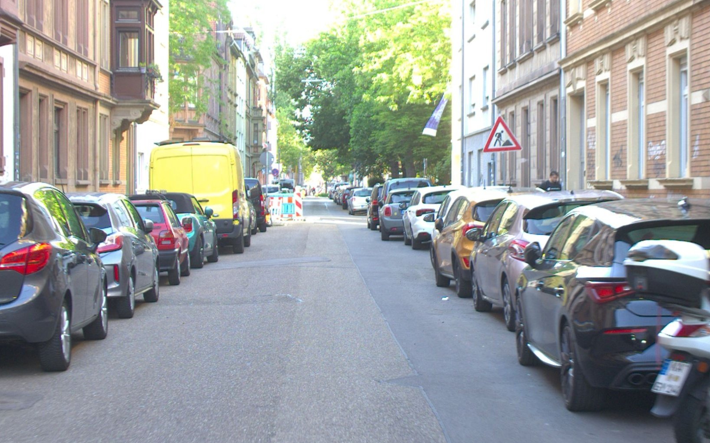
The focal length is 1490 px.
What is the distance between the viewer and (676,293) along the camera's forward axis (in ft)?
25.3

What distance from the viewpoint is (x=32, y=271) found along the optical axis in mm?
11837

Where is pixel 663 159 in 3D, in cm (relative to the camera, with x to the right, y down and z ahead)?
(527, -105, 2551)

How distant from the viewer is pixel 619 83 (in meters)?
29.5

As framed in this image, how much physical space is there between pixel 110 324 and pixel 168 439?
5.29m

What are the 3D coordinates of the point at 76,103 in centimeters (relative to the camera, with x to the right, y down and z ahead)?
(-698, -295, 3717)

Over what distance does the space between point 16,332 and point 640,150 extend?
17.8 metres

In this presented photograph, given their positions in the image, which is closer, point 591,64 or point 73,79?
point 591,64

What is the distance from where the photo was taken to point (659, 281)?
7872mm

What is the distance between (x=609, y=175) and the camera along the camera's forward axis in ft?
99.4

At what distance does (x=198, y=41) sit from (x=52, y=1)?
36258 mm

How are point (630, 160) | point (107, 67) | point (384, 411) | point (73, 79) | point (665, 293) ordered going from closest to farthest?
point (665, 293) → point (384, 411) → point (630, 160) → point (73, 79) → point (107, 67)

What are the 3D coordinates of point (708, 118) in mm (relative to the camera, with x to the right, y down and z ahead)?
(5329, -1552, 22548)

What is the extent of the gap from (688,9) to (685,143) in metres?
2.25

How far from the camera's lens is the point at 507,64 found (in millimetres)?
47200

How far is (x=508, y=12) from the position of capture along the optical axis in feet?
155

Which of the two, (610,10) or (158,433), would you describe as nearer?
(158,433)

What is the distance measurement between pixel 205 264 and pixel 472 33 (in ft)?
120

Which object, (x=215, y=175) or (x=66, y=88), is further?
(x=66, y=88)

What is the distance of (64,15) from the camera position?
117ft

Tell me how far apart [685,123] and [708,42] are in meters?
1.88

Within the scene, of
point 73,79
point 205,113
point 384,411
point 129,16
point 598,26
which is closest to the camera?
point 384,411

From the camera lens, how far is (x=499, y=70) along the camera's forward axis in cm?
5125
